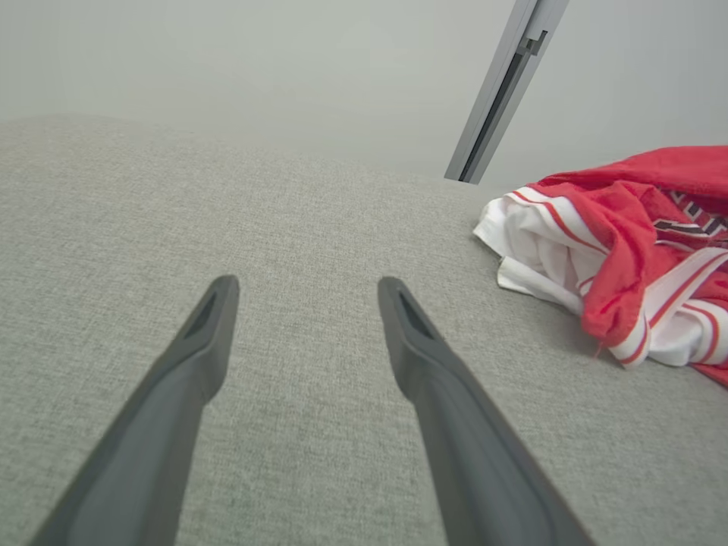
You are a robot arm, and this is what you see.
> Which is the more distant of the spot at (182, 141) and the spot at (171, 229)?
Farther: the spot at (182, 141)
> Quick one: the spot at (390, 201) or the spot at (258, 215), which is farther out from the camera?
The spot at (390, 201) is farther.
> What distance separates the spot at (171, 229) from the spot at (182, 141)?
It comes to 15.6 centimeters.
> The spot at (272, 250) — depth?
Estimated at 22.4 centimeters.
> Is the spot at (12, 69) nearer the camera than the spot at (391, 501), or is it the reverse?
Closer: the spot at (391, 501)
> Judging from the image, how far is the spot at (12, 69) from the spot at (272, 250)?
Looks like 74.0 centimeters.
